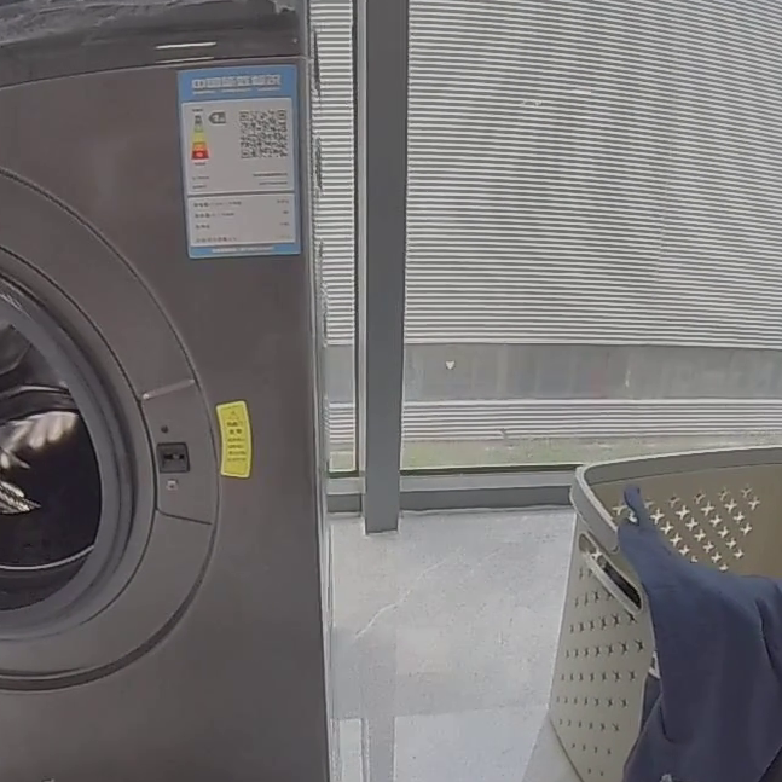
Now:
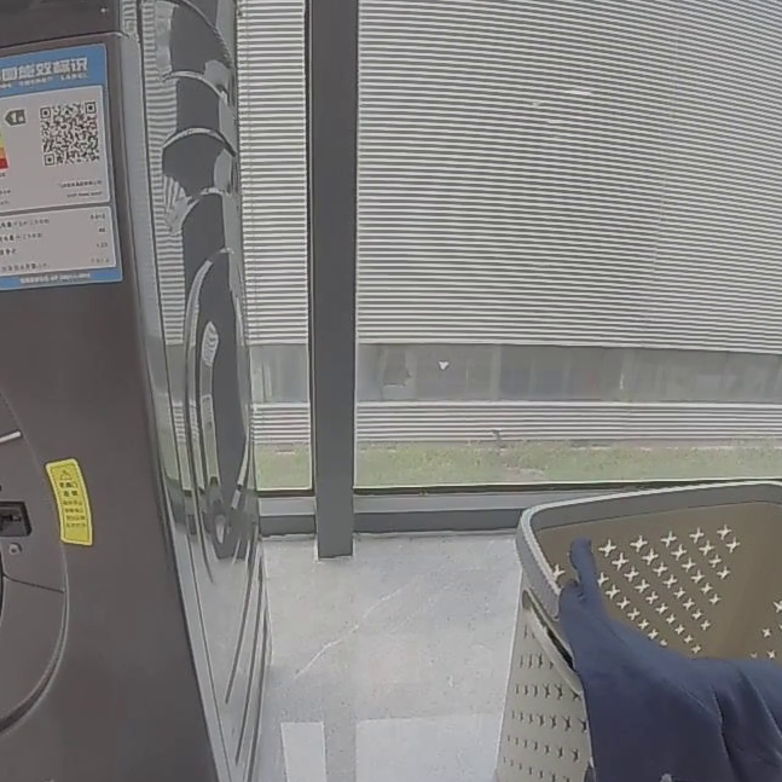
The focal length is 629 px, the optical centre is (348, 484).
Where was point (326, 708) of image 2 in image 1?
[387, 665]
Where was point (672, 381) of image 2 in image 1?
[688, 367]
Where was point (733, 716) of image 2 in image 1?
[770, 620]
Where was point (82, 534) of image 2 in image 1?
[241, 468]
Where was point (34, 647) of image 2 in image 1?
[175, 578]
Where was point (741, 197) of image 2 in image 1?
[749, 196]
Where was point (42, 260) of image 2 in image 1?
[233, 234]
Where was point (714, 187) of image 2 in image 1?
[725, 187]
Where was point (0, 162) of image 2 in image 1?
[201, 153]
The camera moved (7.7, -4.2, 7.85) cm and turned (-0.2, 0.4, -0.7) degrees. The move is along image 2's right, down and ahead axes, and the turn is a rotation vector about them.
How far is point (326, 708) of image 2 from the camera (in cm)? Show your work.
In image 1: (387, 665)
Lens distortion: too large to triangulate
Depth ≈ 81.6 cm
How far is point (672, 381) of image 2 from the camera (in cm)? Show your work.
In image 1: (688, 367)
Lens distortion: too large to triangulate
Depth ≈ 118.3 cm
